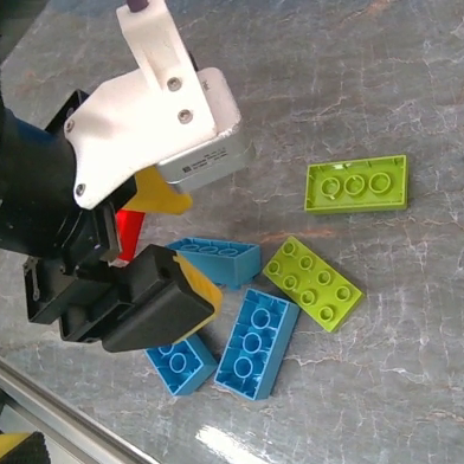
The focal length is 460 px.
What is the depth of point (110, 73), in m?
0.435
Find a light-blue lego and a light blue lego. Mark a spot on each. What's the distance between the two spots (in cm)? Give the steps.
Light-blue lego: pixel (186, 363), depth ≈ 30.7 cm
Light blue lego: pixel (253, 354), depth ≈ 29.2 cm
Offset across the image ≈ 4.6 cm
Depth offset = 30.7 - 29.2 = 1.5 cm
Straight-line distance = √(offset across the image² + depth offset²) = √(4.6² + 1.5²) = 4.8 cm
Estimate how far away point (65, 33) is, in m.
0.480
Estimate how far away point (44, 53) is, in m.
0.490
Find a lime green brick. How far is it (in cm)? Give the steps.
Position in the image: (296, 269)
Edge pixels: (296, 302), (327, 265)
Size in pixels = √((327 - 296)² + (302 - 265)²) = 48 px
Real size ≈ 3.0 cm
Distance from the camera = focal length × real size / size in pixels = 460 × 3.0 / 48 = 28.8 cm
